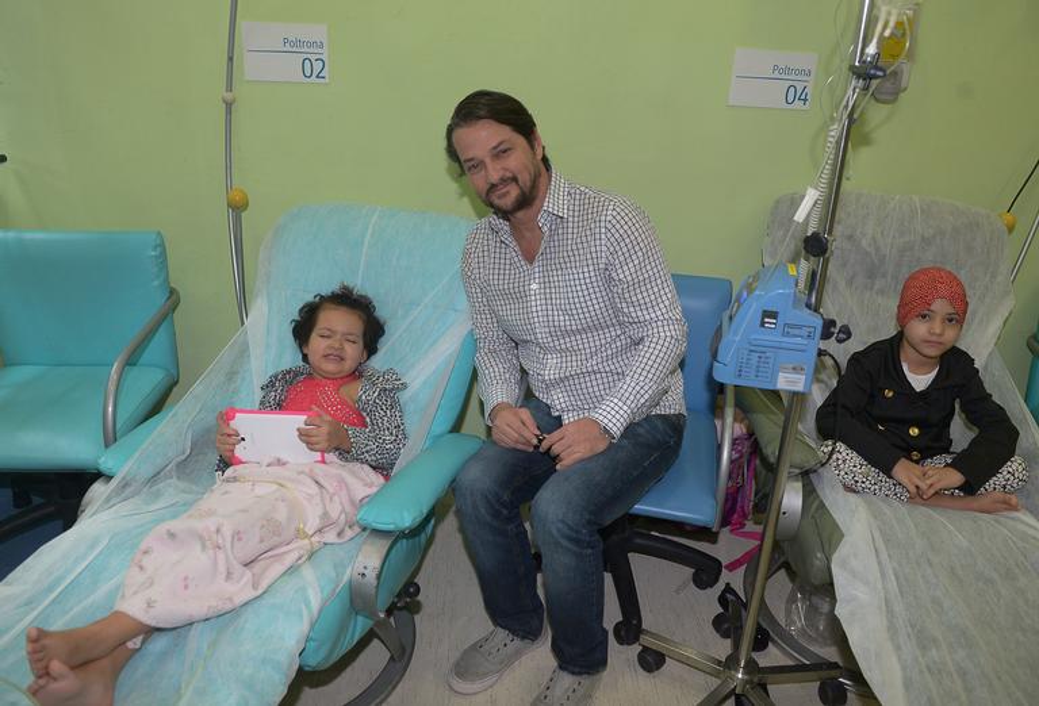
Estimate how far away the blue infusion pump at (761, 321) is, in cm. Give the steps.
Edges: (776, 264), (776, 390)
Actual size ≈ 22.5 cm
Apparent size = 390 − 264 = 126 px
Focal length ≈ 680 px
Depth = focal length × actual size / apparent size = 680 × 22.5 / 126 = 121.4 cm
